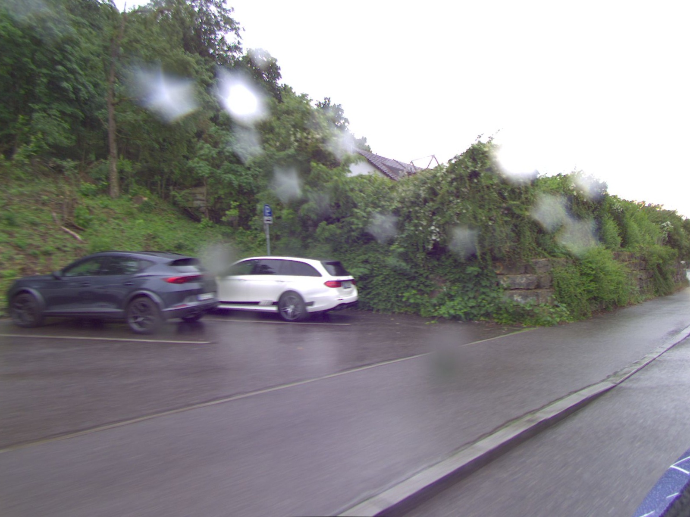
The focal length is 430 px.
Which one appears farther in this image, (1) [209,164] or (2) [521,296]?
(1) [209,164]

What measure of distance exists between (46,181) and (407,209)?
18034 mm

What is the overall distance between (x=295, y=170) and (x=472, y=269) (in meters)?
7.70

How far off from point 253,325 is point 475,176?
259 inches

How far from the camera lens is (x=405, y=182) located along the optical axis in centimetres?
1339

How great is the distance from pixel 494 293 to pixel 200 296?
6.69 meters

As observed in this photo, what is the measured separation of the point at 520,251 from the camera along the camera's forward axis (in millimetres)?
10964

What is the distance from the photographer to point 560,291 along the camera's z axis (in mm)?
10692

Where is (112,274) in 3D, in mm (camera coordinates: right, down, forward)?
(-4497, 294, 8253)

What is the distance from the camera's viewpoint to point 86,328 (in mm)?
8240

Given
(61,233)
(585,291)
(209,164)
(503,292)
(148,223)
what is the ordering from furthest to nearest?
(209,164) → (148,223) → (61,233) → (585,291) → (503,292)

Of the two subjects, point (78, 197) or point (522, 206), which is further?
point (78, 197)

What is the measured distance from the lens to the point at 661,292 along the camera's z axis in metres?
18.6

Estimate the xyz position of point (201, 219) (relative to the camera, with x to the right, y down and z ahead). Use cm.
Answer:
(-654, -169, 1946)

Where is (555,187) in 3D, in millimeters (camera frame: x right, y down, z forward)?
(5736, -1871, 11704)

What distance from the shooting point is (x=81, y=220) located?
15612 mm

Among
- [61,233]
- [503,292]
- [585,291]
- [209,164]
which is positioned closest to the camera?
[503,292]

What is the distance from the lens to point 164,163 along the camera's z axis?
2394 cm

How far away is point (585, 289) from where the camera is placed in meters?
11.1

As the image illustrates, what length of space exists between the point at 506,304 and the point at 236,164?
43.9 feet

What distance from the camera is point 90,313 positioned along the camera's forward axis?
8.27m

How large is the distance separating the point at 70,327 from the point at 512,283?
9766 mm

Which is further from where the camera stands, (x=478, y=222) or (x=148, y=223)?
(x=148, y=223)
